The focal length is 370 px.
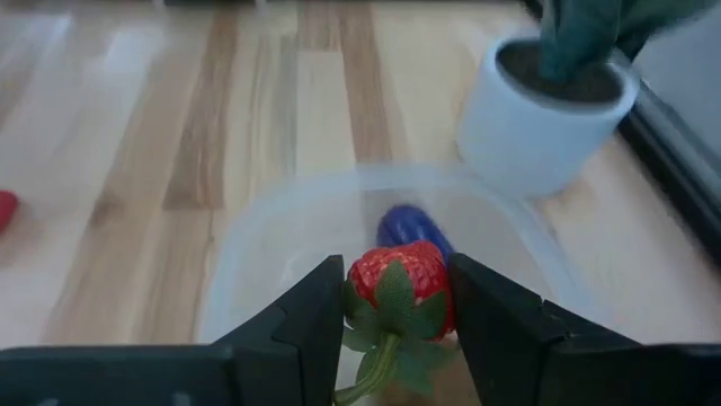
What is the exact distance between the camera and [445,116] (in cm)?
31.2

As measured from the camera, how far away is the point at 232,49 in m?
0.350

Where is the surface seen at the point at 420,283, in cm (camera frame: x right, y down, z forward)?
(1.5, 2.0, 9.3)

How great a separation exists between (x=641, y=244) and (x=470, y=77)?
20.0 centimetres

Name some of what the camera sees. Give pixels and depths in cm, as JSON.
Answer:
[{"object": "red strawberry", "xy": [397, 285], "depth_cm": 9.1}]

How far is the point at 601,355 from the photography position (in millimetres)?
46

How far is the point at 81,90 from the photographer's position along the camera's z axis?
0.993ft

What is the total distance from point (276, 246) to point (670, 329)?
0.241 metres

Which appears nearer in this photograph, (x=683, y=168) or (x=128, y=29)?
(x=683, y=168)

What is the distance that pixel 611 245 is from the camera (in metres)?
0.246

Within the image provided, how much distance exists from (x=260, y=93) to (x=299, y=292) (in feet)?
0.894

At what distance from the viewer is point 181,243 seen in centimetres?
22.6

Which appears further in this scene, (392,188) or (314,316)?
(392,188)

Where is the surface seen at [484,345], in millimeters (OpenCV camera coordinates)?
(27, 31, 80)

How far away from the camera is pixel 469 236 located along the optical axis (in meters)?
0.225

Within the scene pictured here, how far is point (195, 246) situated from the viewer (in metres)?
0.225

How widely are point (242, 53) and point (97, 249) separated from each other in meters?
0.218

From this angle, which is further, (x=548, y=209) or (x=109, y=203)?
(x=548, y=209)
